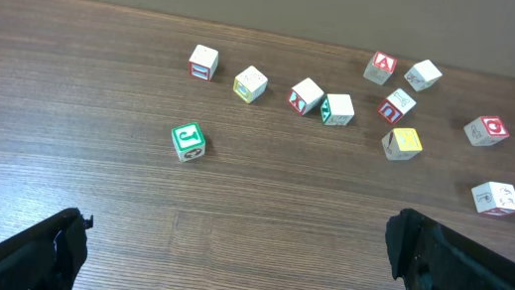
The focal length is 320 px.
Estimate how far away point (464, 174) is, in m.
0.404
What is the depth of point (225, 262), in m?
0.320
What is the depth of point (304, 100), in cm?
39.9
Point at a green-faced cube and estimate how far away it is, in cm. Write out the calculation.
Location: (188, 139)
Endpoints: (183, 126), (194, 157)
Apparent size = sqrt((194 - 183)^2 + (157 - 126)^2) = 33 px
Physical size: about 3.7 cm
Distance = focal length * physical size / apparent size = 320 * 3.7 / 33 = 35.9 cm
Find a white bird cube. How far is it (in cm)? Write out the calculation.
Location: (496, 201)
Endpoints: (491, 182), (500, 215)
Apparent size = sqrt((500 - 491)^2 + (215 - 182)^2) = 34 px
Physical size: about 4.0 cm
Distance = focal length * physical size / apparent size = 320 * 4.0 / 34 = 37.6 cm
